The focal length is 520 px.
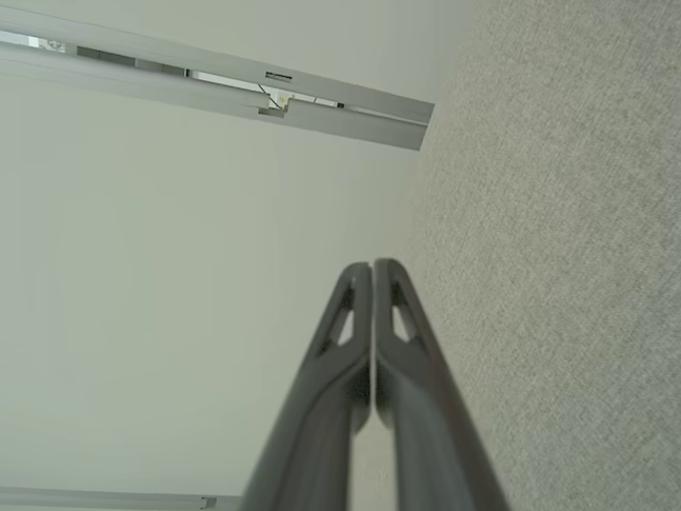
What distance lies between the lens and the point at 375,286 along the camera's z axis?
0.10 metres

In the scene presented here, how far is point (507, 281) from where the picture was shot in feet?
0.82

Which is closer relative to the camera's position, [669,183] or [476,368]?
[669,183]

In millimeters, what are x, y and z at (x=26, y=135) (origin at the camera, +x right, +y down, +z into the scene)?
(-436, -167, 718)

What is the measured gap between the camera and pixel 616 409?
17.8cm

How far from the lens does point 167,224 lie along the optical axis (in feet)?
2.69

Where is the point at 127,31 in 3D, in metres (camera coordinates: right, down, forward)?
(-0.271, -0.285, 0.651)

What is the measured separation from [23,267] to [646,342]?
90.9 cm

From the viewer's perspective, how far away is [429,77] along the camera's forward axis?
70.9 cm

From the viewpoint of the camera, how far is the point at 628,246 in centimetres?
18.0

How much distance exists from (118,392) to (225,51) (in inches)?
27.67

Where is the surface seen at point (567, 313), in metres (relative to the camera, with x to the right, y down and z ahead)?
(0.091, 0.023, 0.207)

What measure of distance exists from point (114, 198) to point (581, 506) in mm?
756

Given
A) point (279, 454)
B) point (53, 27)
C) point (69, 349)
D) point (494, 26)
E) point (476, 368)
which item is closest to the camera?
point (279, 454)

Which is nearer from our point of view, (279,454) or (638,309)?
(279,454)

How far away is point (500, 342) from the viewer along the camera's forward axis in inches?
9.82

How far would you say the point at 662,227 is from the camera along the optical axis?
0.17 meters

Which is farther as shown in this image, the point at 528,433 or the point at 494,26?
the point at 494,26

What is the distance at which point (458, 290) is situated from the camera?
0.30 meters

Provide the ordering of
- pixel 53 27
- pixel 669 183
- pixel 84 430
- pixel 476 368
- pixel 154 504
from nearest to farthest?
pixel 669 183
pixel 476 368
pixel 53 27
pixel 84 430
pixel 154 504

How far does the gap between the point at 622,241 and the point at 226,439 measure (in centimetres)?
111.0

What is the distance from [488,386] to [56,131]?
2.294 feet

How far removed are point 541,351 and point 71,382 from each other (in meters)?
1.01
